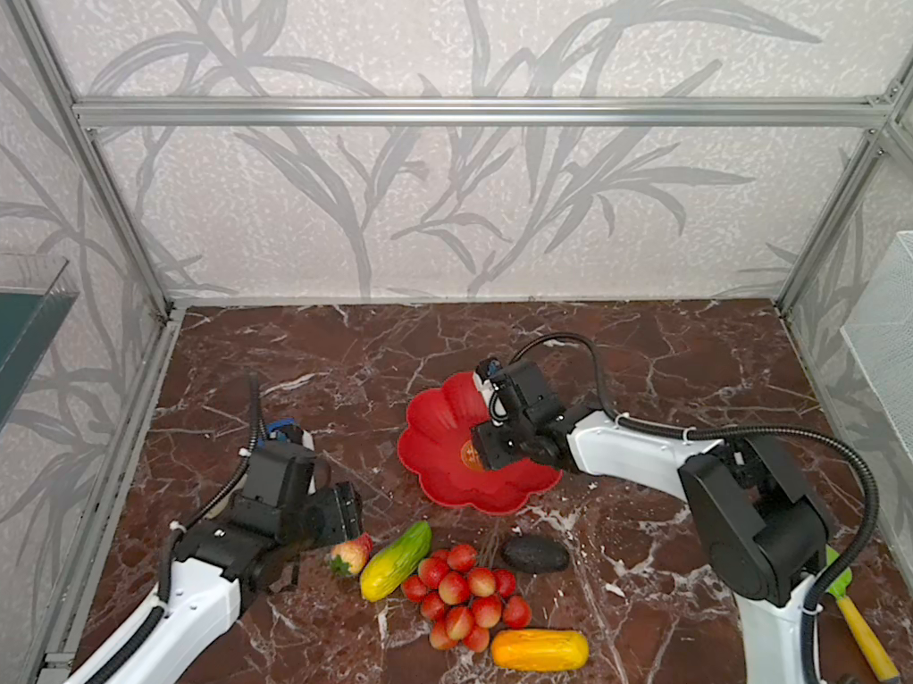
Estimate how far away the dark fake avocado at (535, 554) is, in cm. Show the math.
Physical size ~ 9.0 cm
Opposite edges: (502, 554), (568, 554)
Size in the image = 568 - 502 = 66 px
Focal length ~ 660 px
Distance = focal length * physical size / size in the image = 660 * 9.0 / 66 = 90.0 cm
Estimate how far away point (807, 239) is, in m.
1.171
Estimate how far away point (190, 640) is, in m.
0.524
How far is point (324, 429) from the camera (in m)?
1.060
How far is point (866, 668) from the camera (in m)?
0.831
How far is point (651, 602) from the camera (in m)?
0.886
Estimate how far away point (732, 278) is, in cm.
125.4
